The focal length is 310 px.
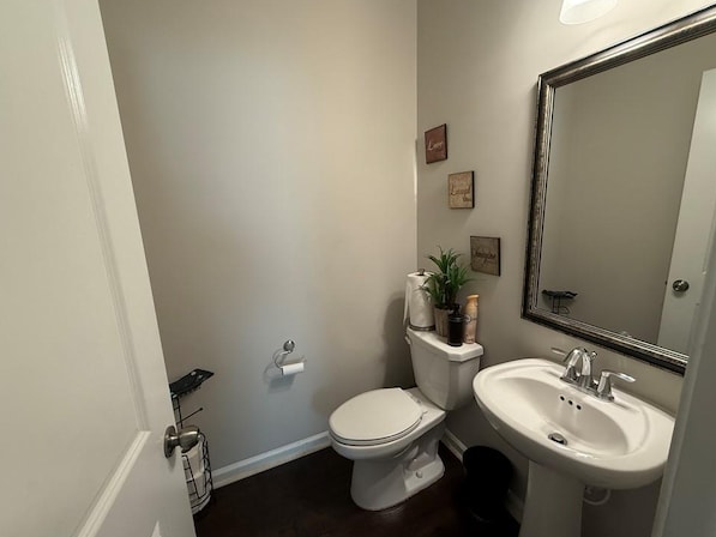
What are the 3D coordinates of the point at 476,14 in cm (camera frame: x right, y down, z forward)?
(51, -109, 131)

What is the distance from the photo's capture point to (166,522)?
64cm

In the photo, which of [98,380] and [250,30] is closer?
[98,380]

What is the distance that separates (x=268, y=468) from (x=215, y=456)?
0.98 feet

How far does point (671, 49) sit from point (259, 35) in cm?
148

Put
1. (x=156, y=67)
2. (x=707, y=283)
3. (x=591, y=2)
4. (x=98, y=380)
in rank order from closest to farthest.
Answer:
(x=707, y=283) < (x=98, y=380) < (x=591, y=2) < (x=156, y=67)

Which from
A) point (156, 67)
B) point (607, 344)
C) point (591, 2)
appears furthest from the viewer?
point (156, 67)

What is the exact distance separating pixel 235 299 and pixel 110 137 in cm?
106

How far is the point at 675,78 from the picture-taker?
82 centimetres

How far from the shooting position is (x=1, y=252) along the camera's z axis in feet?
1.06

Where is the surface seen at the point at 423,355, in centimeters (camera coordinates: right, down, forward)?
(34, 44, 156)

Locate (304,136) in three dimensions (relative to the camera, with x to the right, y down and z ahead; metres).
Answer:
(-0.26, -0.65, 1.52)

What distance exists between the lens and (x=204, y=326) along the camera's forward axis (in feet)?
4.89

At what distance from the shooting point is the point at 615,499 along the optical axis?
1.03 m

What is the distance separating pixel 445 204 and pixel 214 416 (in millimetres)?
1619

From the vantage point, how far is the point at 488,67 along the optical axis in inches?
50.9

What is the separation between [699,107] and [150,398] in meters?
1.48

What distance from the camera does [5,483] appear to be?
0.30 meters

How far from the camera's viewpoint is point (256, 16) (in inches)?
54.0

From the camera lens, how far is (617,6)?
881 millimetres

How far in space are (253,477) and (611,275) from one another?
192 cm

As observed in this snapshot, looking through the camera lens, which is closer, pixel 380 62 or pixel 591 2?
pixel 591 2
